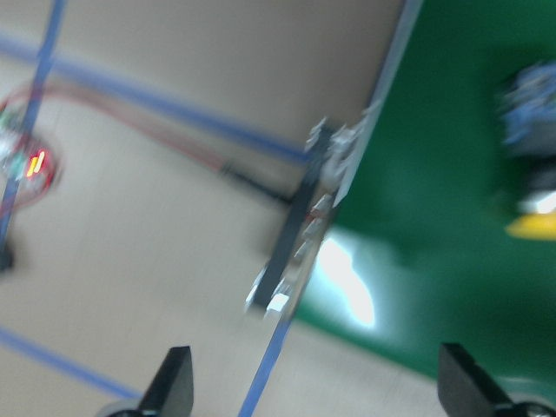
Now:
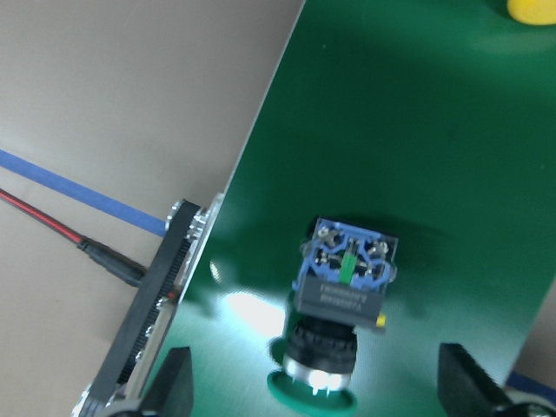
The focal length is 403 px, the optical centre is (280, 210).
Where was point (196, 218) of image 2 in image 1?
moved
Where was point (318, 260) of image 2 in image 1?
moved
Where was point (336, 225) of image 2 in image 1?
moved
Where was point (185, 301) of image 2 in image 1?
moved
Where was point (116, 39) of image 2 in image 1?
out of view
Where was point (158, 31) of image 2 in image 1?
out of view
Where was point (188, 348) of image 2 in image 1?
on the gripper
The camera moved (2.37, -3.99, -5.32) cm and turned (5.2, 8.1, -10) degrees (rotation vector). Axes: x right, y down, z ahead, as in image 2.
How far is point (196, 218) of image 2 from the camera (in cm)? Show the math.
In image 1: it moved, so can't triangulate
Depth by eye ≈ 22.9 cm
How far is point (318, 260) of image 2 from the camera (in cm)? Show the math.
In image 1: it moved, so can't triangulate
Depth by eye ≈ 19.2 cm
